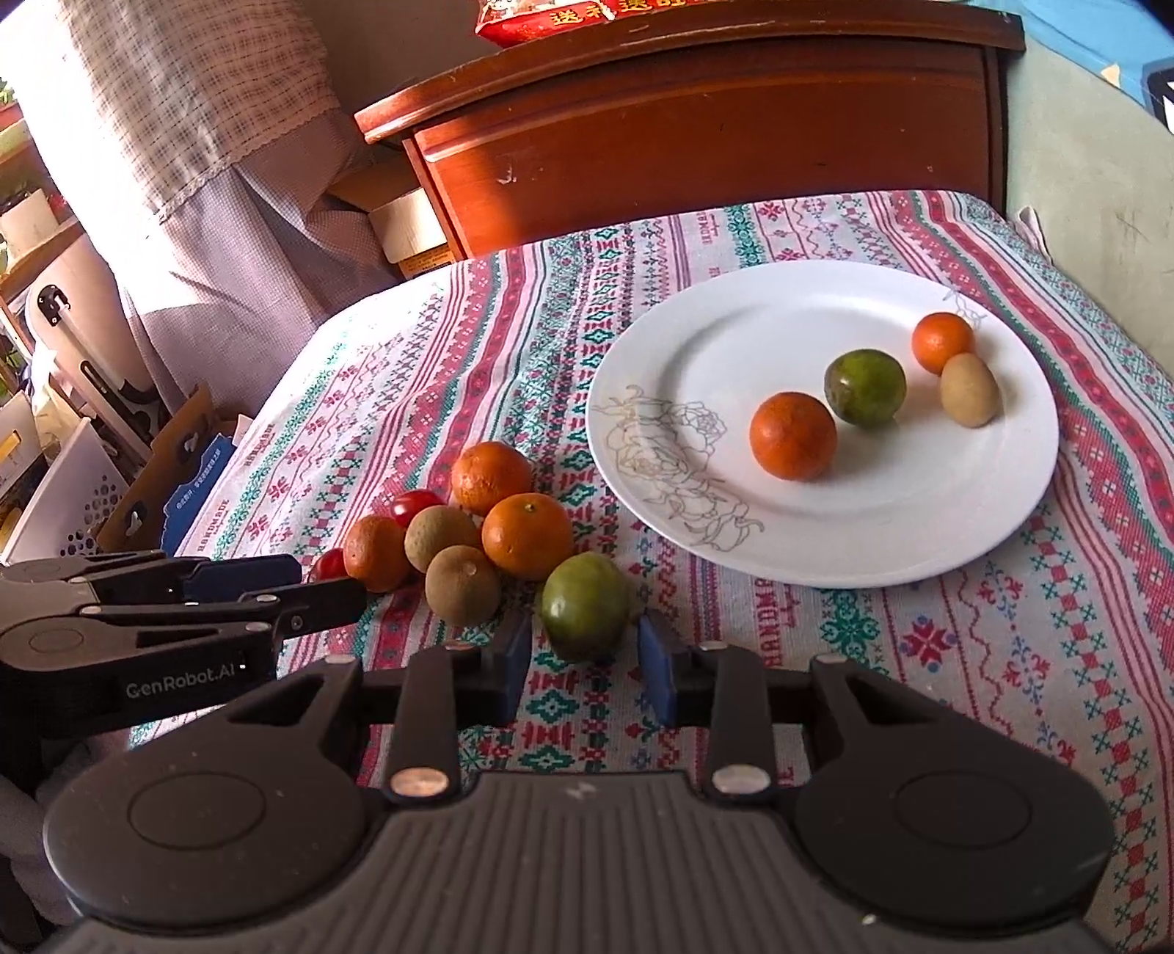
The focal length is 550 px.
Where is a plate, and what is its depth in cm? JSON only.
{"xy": [976, 529], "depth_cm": 13.7}
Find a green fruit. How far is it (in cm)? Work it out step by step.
Location: (585, 613)
Endpoints: (558, 656), (612, 560)
Size in pixels = sqrt((612 - 558)**2 + (656 - 560)**2) = 110 px
Physical size ~ 3.3 cm
Distance from the camera = focal length * physical size / size in pixels = 550 * 3.3 / 110 = 16.5 cm
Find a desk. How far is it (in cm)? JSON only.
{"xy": [891, 631], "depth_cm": 14.0}
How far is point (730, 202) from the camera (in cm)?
33.9
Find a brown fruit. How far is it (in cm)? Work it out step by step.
Location: (464, 585)
Endpoints: (463, 545), (463, 628)
Size in pixels = 628 - 545 = 83 px
Physical size ~ 2.8 cm
Distance from the camera = focal length * physical size / size in pixels = 550 * 2.8 / 83 = 18.6 cm
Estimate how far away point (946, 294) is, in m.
0.212
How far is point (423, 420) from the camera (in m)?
0.286
